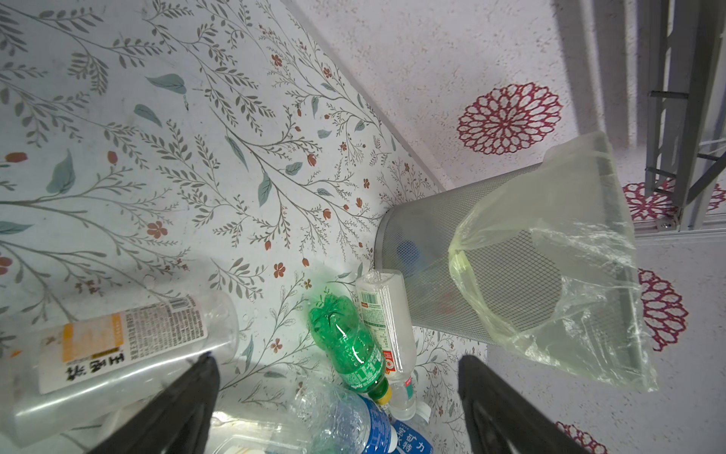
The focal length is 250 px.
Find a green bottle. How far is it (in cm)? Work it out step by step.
Position in the image: (338, 331)
Opposite edges: (332, 362), (373, 337)
Size in pixels = sqrt((373 - 332)^2 + (362 - 337)^2) = 48 px
Real size: about 5.5 cm
Distance from the camera = focal length * real size / size in pixels = 250 * 5.5 / 48 = 28.6 cm
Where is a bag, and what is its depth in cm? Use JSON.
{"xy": [563, 202], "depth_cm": 22.9}
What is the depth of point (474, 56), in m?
0.408
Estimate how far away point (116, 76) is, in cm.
21.9
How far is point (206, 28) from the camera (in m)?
0.278
